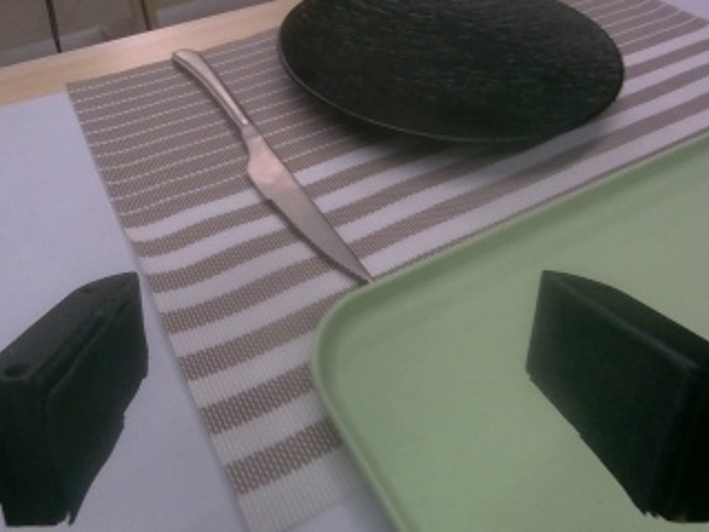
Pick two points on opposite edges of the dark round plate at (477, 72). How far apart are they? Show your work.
Physical size ≈ 19.6 cm
Edge pixels: (289, 70), (621, 70)
Size in the image = 621 − 289 = 332 px
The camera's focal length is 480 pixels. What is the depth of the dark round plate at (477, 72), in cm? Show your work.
Depth = focal length × physical size / size in the image = 480 × 19.6 / 332 = 28.3 cm
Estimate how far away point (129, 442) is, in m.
0.17
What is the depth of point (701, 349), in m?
0.07
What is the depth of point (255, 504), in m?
0.16
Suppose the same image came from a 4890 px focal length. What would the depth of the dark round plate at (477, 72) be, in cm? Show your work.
Depth = focal length × physical size / size in the image = 4890 × 19.6 / 332 = 288.7 cm
